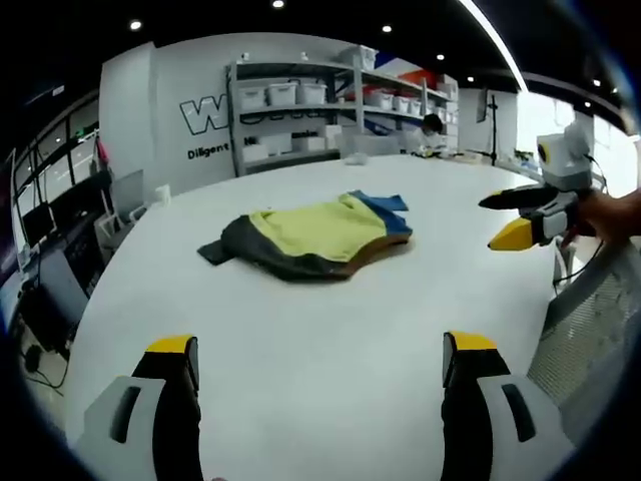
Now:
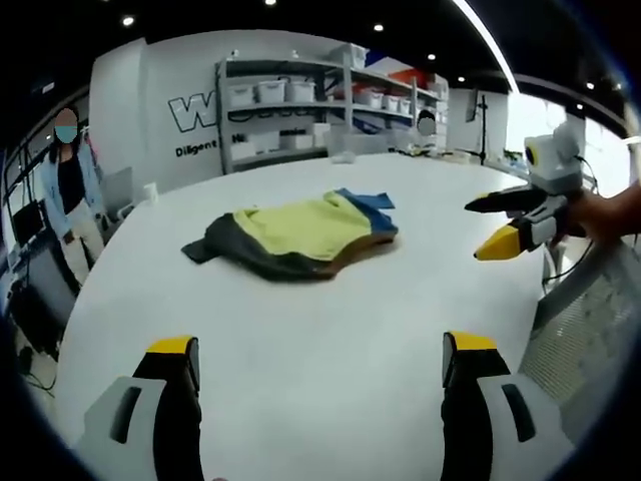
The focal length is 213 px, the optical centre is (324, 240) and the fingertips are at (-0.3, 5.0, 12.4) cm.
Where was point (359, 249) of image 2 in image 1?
[374, 250]
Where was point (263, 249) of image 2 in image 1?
[280, 250]
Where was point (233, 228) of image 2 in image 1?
[250, 230]
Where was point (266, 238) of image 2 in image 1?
[283, 240]
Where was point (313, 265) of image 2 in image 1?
[330, 266]
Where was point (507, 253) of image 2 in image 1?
[520, 244]
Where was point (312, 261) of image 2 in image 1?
[328, 262]
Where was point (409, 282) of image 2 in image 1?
[422, 282]
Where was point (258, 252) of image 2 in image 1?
[275, 253]
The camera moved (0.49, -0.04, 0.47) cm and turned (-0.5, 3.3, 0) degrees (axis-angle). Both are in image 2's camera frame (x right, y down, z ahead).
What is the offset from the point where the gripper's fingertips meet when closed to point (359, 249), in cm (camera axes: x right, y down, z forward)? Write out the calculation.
Match in image 1: (374, 250)
Lens distortion: small
Without the rotation = (374, 250) rotated by (0.5, -3.3, 0) degrees = (361, 248)
Parallax in x = 361 - 359 = 2 px, too small to triangulate
Estimated depth: about 31.3 cm
Right of the camera = (x - centre x) * depth / focal length = (359 - 324) * 31.3 / 213 = 5.1 cm
Down from the camera = (y - centre y) * depth / focal length = (249 - 240) * 31.3 / 213 = 1.3 cm
From the fingertips = (right, down, depth) - fingertips = (5.1, 1.3, 31.3) - (-0.3, 5.0, 12.4) = (5.4, -3.7, 18.9) cm
Between the fingers? no
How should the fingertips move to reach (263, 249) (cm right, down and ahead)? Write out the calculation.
Match in image 1: (280, 250)
Lens distortion: small
Without the rotation = (280, 250) rotated by (0.5, -3.3, 0) degrees = (267, 248)
Parallax in x = 267 - 263 = 4 px, too small to triangulate
Estimated depth: about 31.4 cm
Right of the camera: about -9.2 cm
Down from the camera: about 1.4 cm
From the fingertips = (right, down, depth) - fingertips = (-9.2, 1.4, 31.4) - (-0.3, 5.0, 12.4) = (-8.9, -3.6, 19.0) cm
Between the fingers? no
